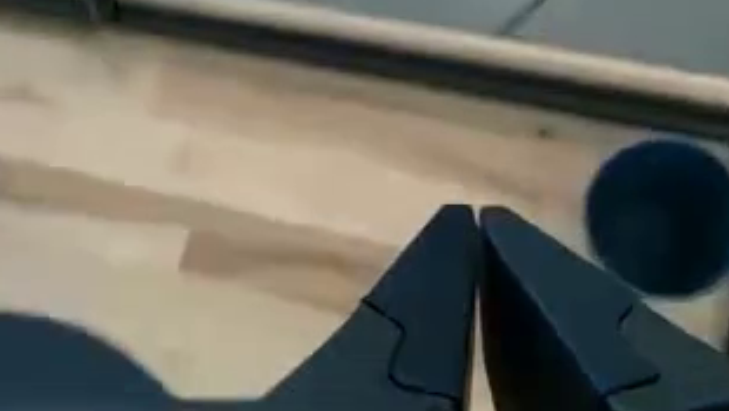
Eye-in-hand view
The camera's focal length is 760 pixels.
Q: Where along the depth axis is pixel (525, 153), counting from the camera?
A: 19.0 inches
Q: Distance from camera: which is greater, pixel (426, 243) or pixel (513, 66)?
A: pixel (513, 66)
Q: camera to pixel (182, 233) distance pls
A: 20.3 inches
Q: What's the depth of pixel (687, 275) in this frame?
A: 16.8 inches
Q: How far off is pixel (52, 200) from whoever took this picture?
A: 21.2 inches
